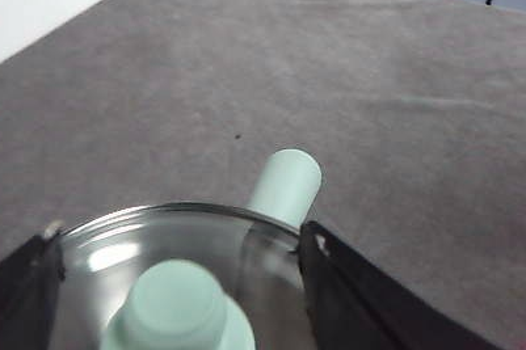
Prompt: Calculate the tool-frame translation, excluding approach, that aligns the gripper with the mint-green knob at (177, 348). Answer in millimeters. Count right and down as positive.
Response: [-2, 57]

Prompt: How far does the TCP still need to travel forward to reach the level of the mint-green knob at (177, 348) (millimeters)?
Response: 31

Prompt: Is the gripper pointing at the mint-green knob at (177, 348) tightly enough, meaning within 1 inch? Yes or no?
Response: No

